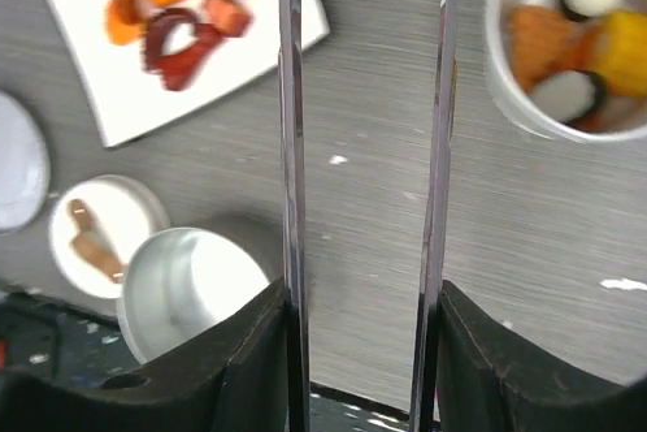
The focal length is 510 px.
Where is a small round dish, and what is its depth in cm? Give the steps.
Pixel: (7, 169)
Endpoints: (6, 94), (6, 232)
Span in the image = 232 - 94 = 138 px
True span ~ 12.9 cm
Distance from the camera = focal length * true span / span in the image = 510 * 12.9 / 138 = 47.7 cm
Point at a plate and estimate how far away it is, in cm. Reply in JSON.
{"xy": [131, 103], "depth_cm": 41.6}
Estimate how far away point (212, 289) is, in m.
0.45
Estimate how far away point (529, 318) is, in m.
0.39
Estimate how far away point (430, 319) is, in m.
0.13
